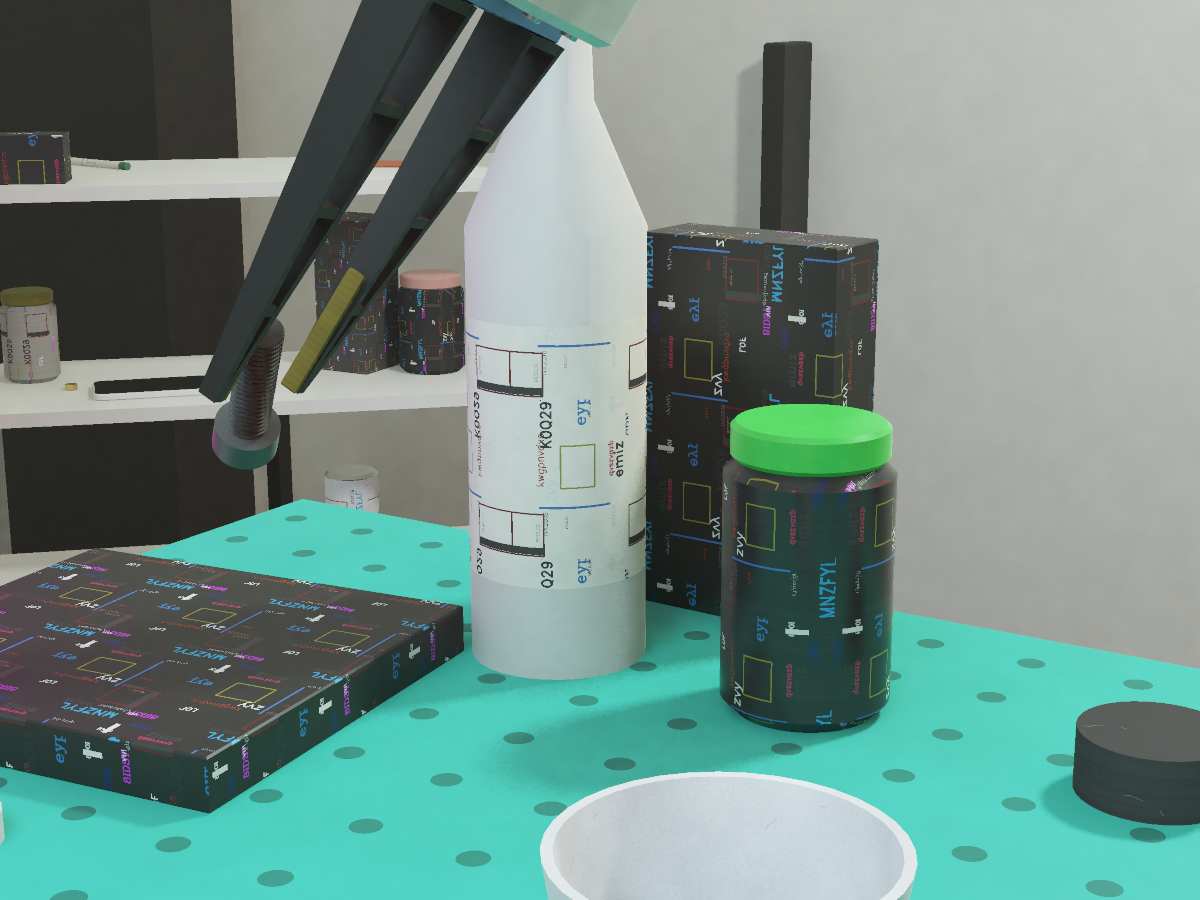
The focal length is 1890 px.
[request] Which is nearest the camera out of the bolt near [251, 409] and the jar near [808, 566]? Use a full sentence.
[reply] Between the bolt near [251, 409] and the jar near [808, 566], the lens is nearest to the bolt.
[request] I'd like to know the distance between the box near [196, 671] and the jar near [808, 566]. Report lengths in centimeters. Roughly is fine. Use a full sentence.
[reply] In the real scene, the box near [196, 671] and the jar near [808, 566] are separated by 24 centimetres, point to point.
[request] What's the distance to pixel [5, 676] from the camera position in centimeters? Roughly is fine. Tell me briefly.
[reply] Pixel [5, 676] sits 74 centimetres from the camera.
